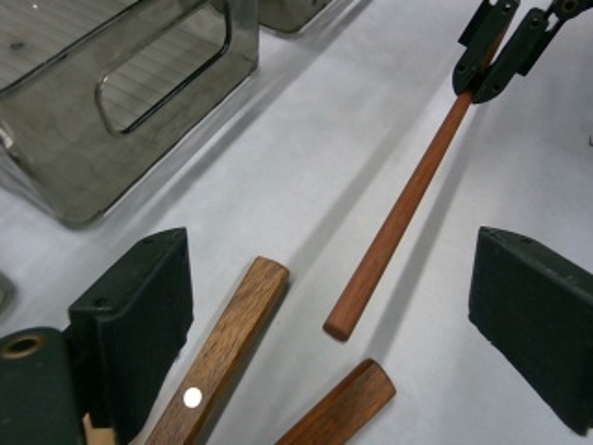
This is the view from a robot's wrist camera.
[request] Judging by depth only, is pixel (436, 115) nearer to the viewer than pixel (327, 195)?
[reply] No.
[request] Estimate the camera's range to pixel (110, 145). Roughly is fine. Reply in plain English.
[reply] The camera is 168 millimeters from pixel (110, 145).
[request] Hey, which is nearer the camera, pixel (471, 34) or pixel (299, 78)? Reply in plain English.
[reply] Pixel (471, 34) is in front.
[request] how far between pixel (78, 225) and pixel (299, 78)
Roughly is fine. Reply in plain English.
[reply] Roughly 151 millimeters.
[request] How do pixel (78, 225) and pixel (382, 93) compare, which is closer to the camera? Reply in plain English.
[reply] Closer: pixel (78, 225)
